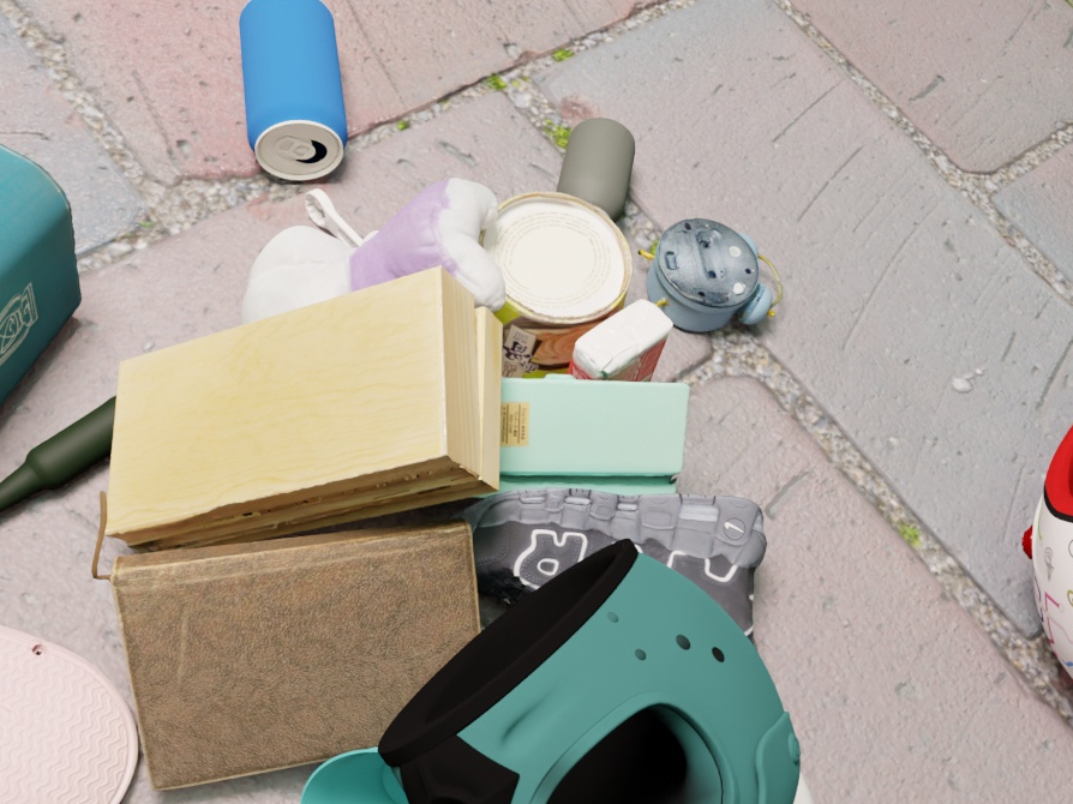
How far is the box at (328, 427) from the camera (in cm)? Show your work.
Edges: (111, 454), (501, 372)
Physical size ≈ 25.4 cm
Apparent size = √((501 − 111)² + (454 − 372)²) = 399 px
Focal length ≈ 1100 px
Distance = focal length × physical size / apparent size = 1100 × 25.4 / 399 = 70.0 cm
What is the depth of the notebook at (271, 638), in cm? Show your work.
Edges: (128, 670), (479, 629)
Physical size ≈ 21.4 cm
Apparent size = √((479 − 128)² + (670 − 629)²) = 353 px
Distance = focal length × physical size / apparent size = 1100 × 21.4 / 353 = 66.7 cm
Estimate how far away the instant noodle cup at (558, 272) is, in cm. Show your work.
Edges: (555, 191), (555, 371)
Physical size ≈ 13.9 cm
Apparent size = 371 − 191 = 180 px
Distance = focal length × physical size / apparent size = 1100 × 13.9 / 180 = 84.9 cm
